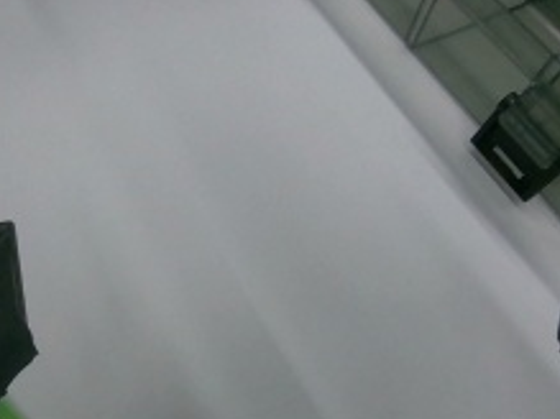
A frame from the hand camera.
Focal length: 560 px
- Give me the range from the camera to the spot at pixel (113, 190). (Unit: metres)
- Looks like 0.166 metres.
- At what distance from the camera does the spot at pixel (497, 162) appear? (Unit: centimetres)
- 18.4 centimetres from the camera.
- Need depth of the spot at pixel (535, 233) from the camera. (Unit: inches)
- It's about 7.1 inches away.
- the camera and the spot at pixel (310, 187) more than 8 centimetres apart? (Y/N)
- Y
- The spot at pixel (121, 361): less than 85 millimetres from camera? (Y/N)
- N
